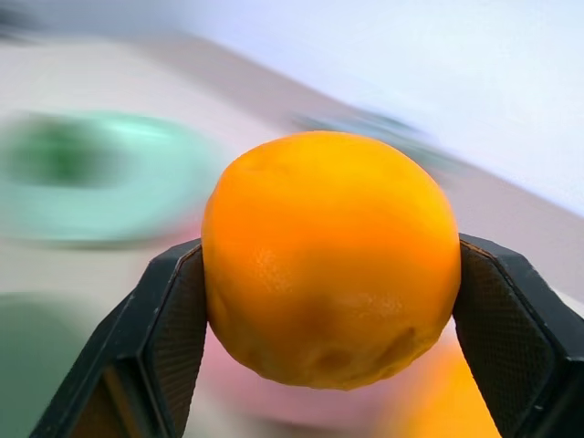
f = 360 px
Give the 3D distance separating point <182, 386> and point <277, 250>.
Answer:
Roughly 1.2 inches.
Measure how far point <393, 152> and point <577, 168> are from each other.
Answer:
Close to 20.2 inches.
How far does the camera sit from point <269, 243>?
Answer:
Close to 2.8 inches.
Depth-wise, point <264, 338> or point <577, 168>: which comes first?
Answer:
Point <264, 338> is in front.
